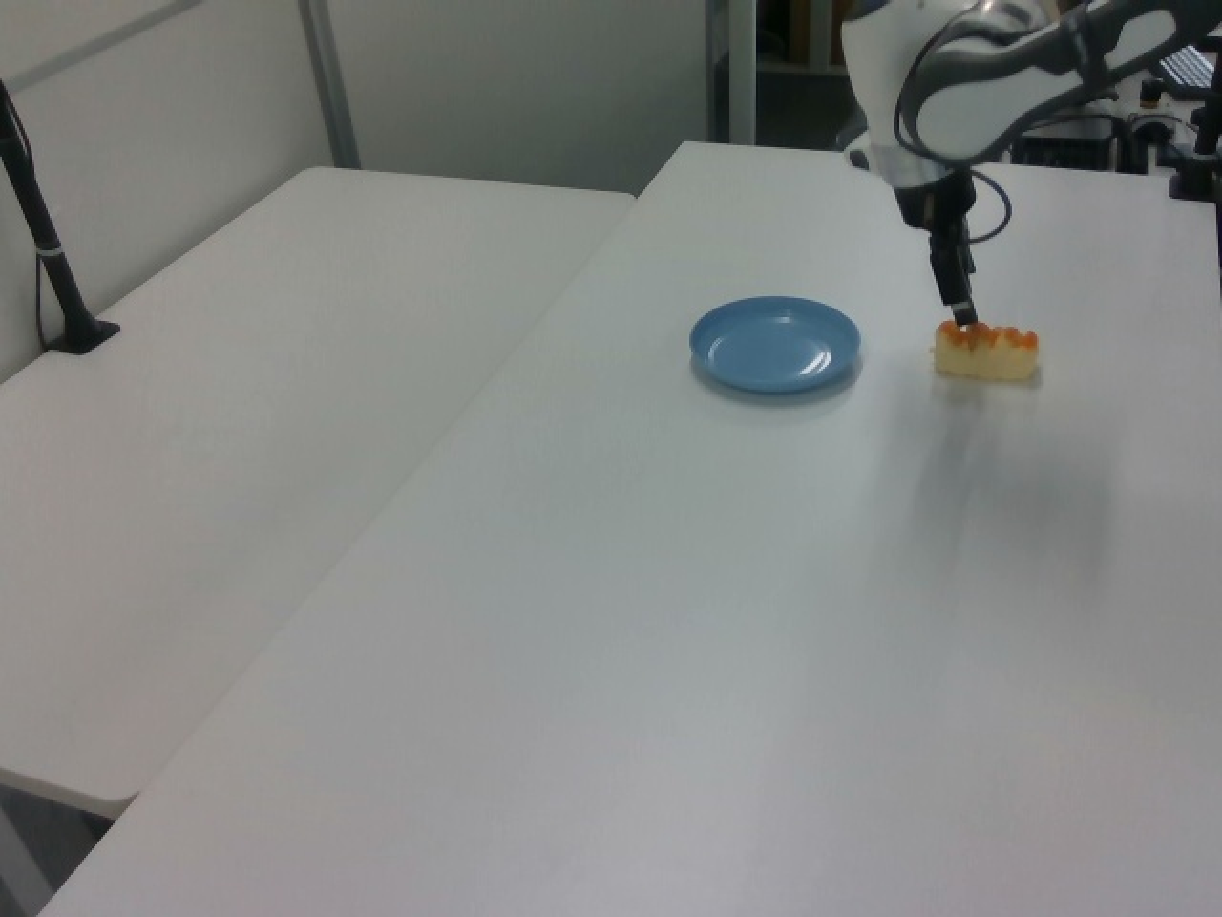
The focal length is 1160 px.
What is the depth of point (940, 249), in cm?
116.6
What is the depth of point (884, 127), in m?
1.108
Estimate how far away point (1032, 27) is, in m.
1.011
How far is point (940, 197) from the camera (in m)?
1.145
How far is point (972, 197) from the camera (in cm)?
116.4
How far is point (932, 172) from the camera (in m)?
1.123
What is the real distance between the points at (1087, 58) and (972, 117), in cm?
9.6
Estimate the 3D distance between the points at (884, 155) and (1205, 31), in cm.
31.3
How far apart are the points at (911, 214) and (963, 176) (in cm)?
6.0
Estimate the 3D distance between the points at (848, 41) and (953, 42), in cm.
11.0
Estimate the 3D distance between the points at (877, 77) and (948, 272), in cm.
21.2
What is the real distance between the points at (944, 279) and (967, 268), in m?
0.038
